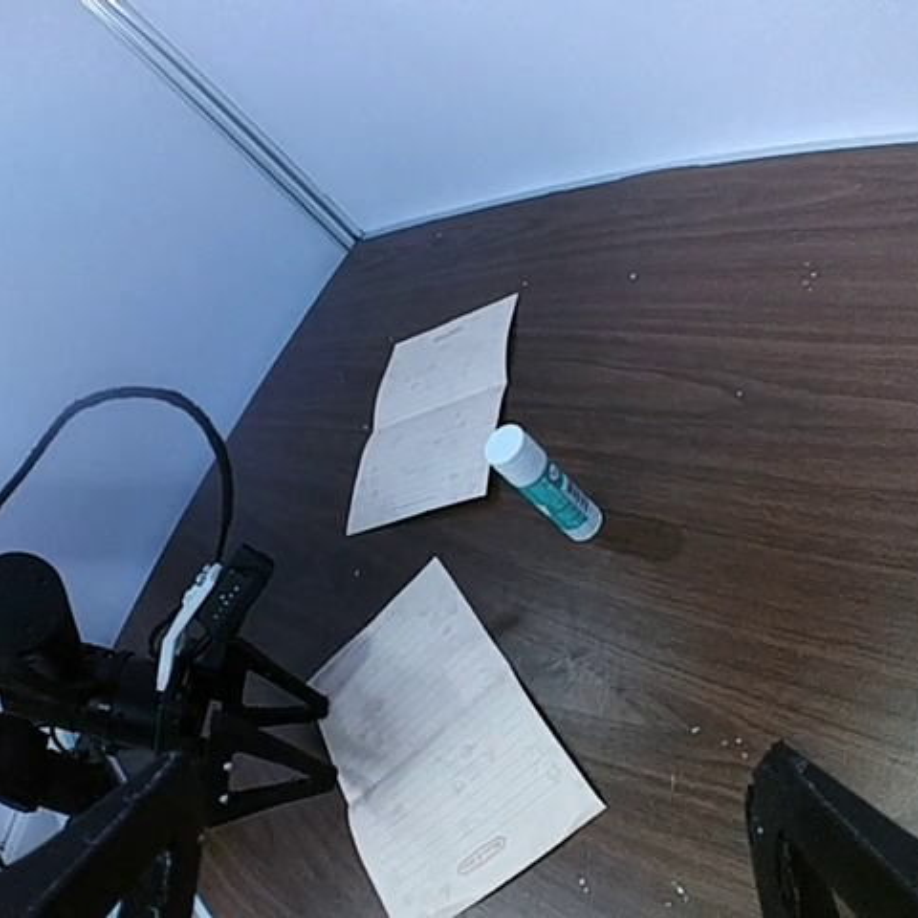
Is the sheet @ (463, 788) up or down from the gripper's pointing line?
Down

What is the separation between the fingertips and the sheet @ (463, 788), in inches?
Around 10.4 inches

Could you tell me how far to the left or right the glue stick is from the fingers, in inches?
Right 0.9 inches

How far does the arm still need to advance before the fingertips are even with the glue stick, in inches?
Around 8.9 inches

